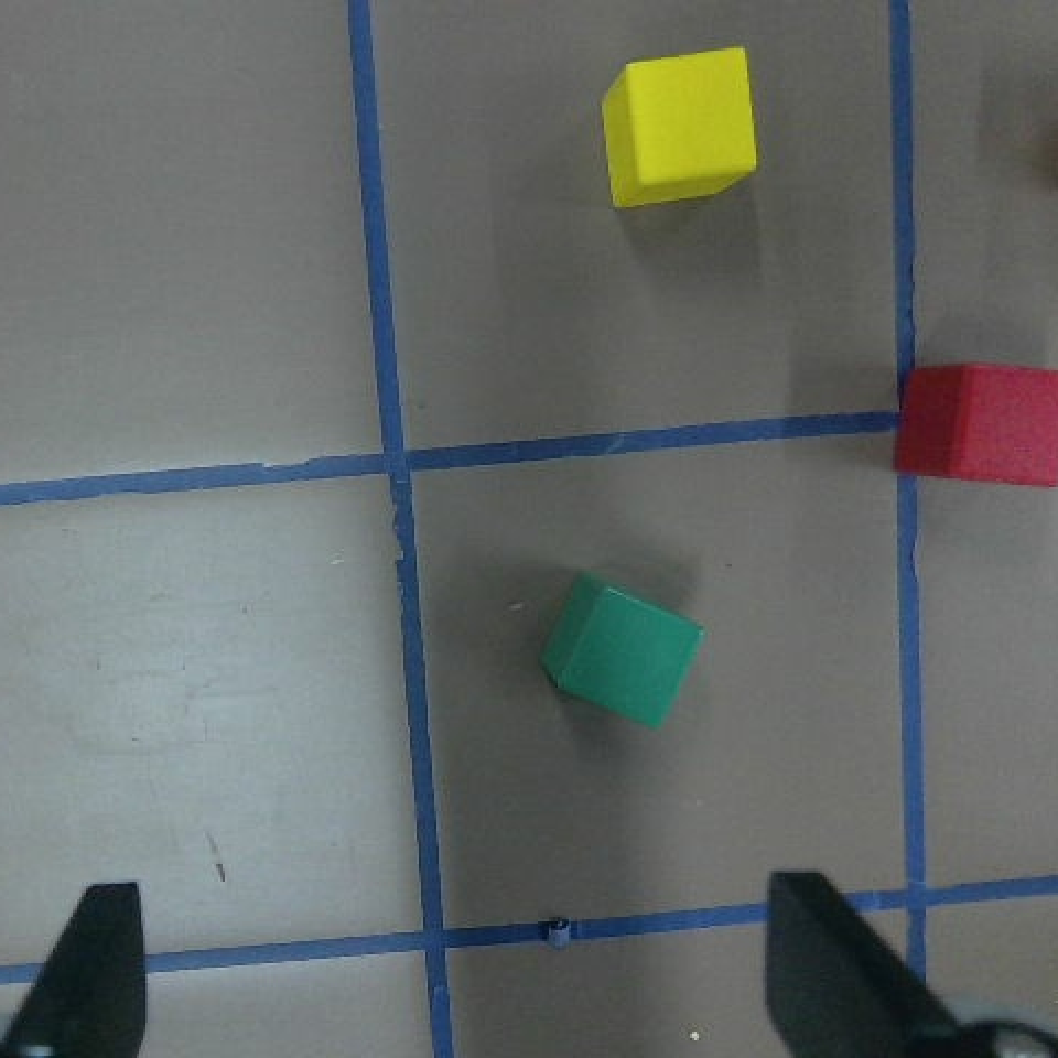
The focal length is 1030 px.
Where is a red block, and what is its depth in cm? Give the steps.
Position in the image: (975, 419)
Opposite edges: (977, 480), (988, 363)
Apparent size = sqrt((988 - 977)**2 + (480 - 363)**2) = 118 px
Physical size ~ 4.9 cm
Depth = focal length * physical size / apparent size = 1030 * 4.9 / 118 = 42.8 cm
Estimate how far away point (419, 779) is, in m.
0.505
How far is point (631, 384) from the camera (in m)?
0.479
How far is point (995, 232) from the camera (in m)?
0.470
